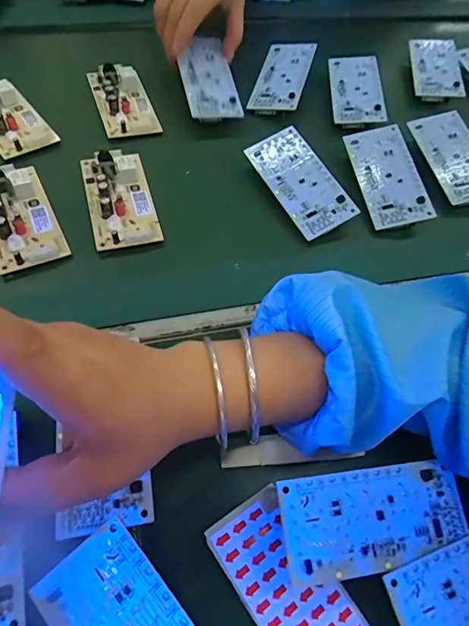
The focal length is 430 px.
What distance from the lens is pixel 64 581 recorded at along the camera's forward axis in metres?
0.225

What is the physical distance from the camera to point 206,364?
0.216 m

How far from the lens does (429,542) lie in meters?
0.255

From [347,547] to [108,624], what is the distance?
13.4 centimetres

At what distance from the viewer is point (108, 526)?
0.237 metres

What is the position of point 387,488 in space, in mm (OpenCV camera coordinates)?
(93, 107, 262)

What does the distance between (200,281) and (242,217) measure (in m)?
0.071

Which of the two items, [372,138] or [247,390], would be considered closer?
[247,390]

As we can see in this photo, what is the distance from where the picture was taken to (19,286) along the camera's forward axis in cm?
34.3

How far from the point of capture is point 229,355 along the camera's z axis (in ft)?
0.727

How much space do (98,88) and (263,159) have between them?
8.22 inches

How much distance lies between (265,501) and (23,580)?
0.454 ft

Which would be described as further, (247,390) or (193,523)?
(193,523)

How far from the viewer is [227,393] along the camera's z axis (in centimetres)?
21.1

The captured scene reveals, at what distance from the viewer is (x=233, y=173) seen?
1.349ft

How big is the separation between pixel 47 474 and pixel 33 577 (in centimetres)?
11.5

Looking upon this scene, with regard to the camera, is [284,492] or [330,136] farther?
[330,136]

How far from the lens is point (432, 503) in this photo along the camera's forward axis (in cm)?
26.3

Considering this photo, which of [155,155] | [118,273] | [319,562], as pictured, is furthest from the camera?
[155,155]

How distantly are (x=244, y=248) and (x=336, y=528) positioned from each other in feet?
0.764

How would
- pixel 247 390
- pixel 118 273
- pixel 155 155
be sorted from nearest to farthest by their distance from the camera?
pixel 247 390 < pixel 118 273 < pixel 155 155

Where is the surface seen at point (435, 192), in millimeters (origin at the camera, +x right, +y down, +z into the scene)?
(190, -114, 407)

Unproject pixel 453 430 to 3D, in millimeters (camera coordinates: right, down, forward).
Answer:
(124, 67, 244)
